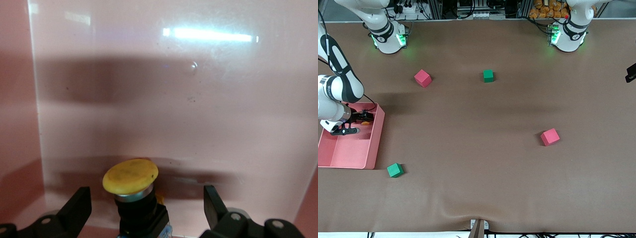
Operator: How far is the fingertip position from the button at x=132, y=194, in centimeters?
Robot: 4.3 centimetres
